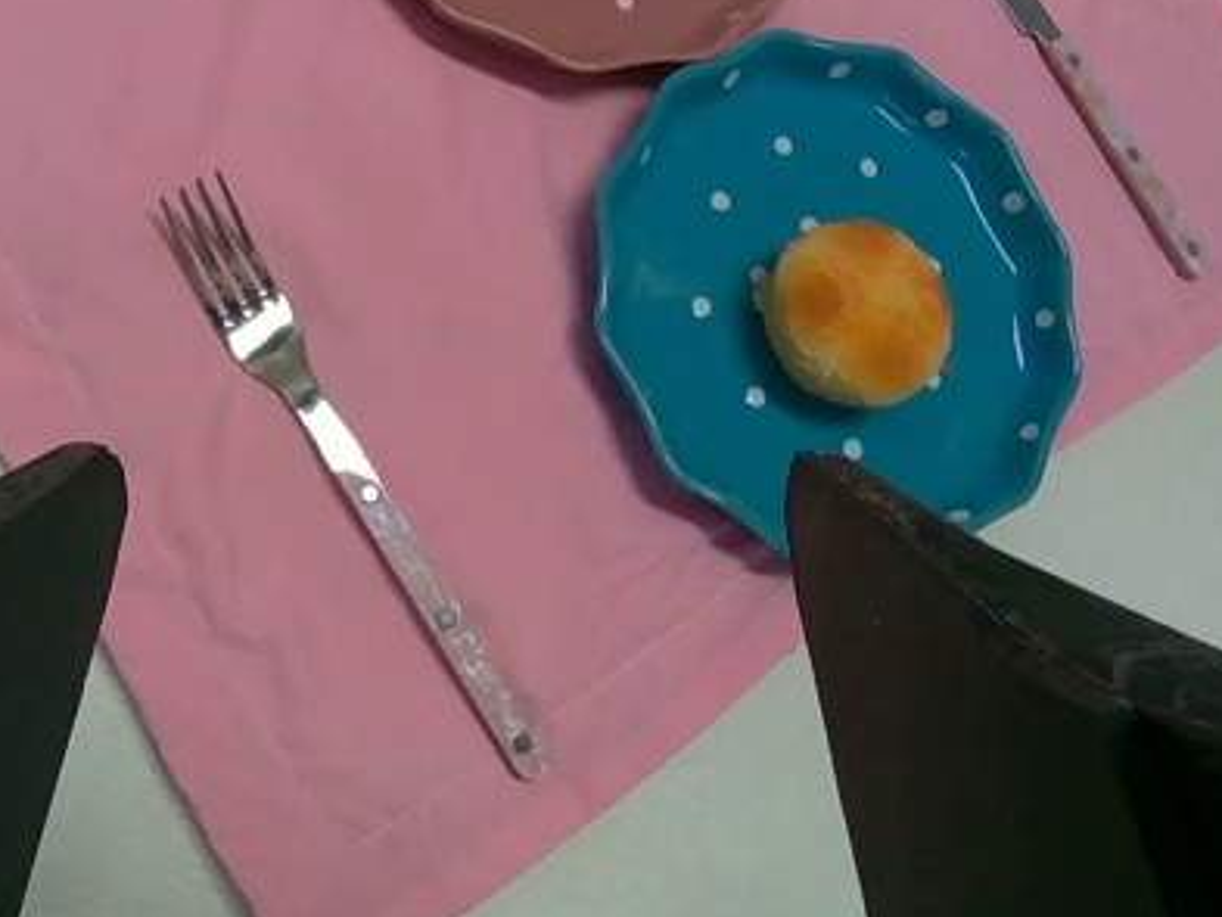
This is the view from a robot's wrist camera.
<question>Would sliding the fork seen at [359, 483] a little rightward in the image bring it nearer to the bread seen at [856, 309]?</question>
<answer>yes</answer>
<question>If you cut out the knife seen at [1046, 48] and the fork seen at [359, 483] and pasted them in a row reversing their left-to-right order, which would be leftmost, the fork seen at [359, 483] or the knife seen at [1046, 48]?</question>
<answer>the knife</answer>
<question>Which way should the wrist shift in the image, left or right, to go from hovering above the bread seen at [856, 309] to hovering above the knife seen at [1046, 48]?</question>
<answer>right</answer>
